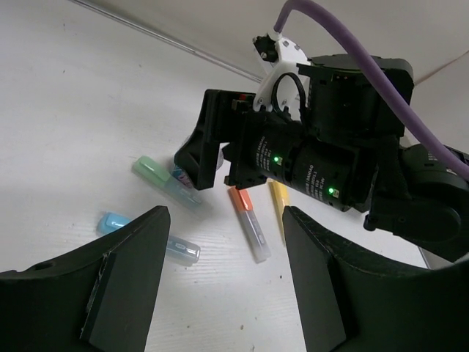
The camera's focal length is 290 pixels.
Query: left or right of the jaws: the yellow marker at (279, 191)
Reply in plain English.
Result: Relative to the end effector, the yellow marker at (279, 191) falls on the right.
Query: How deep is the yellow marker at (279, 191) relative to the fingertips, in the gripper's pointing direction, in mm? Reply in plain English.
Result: Along the gripper's pointing direction, the yellow marker at (279, 191) lies ahead of the fingertips by 213 mm.
